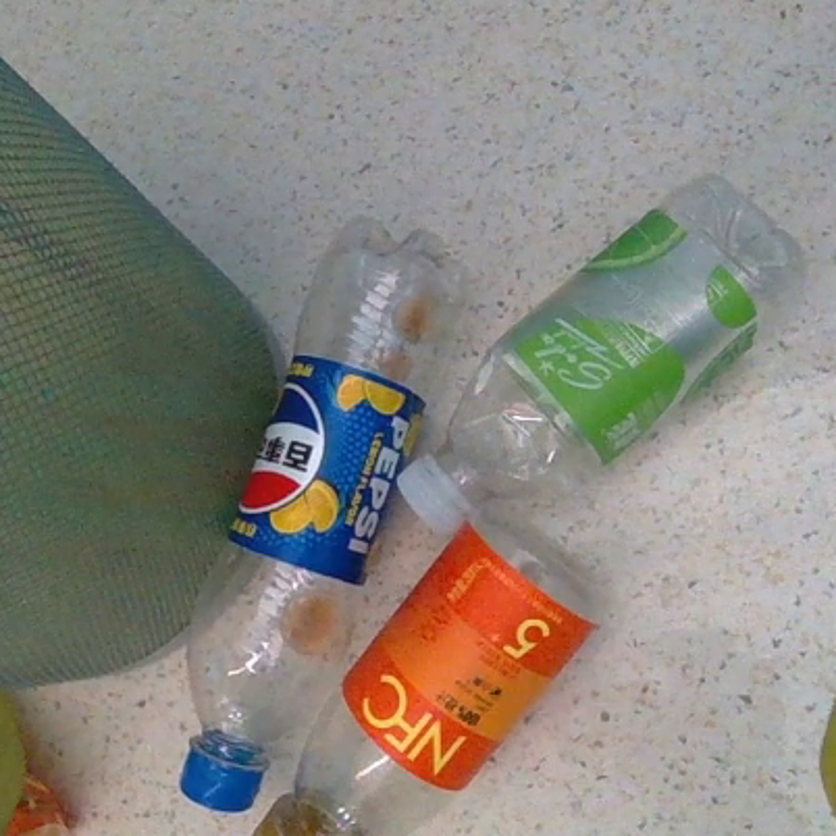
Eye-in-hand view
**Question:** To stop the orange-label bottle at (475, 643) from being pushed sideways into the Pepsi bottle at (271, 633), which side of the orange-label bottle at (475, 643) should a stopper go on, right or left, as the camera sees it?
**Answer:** left

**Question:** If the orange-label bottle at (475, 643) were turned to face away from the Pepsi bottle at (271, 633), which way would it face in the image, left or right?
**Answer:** right

